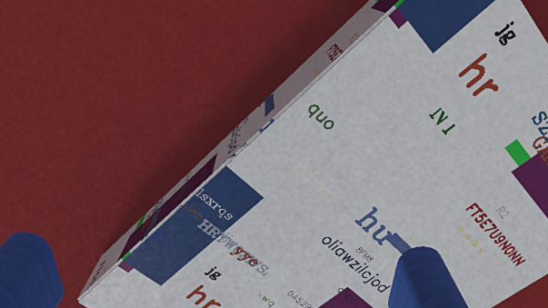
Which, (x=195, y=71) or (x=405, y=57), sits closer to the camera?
(x=405, y=57)

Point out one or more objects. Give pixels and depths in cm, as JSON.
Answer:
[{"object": "book", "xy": [367, 175], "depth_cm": 14.6}]

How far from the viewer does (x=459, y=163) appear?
145 millimetres

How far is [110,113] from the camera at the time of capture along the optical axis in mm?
163

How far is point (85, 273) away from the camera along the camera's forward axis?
20.1 cm

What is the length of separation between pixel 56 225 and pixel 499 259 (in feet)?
0.67

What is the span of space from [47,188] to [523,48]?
0.20 m

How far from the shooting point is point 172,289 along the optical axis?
0.550 feet

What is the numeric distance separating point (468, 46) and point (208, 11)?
93mm

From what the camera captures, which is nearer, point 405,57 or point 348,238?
point 405,57

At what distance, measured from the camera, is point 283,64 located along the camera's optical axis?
15.6 cm

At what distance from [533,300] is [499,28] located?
0.573 ft

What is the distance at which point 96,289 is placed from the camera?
16.6 centimetres

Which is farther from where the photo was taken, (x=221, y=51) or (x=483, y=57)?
(x=221, y=51)

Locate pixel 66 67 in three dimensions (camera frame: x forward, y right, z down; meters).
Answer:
(0.155, -0.083, -0.035)

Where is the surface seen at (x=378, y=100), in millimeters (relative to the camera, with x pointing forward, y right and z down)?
(133, 36, -19)

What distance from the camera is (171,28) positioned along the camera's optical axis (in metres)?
0.15

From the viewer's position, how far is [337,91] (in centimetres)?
13.1
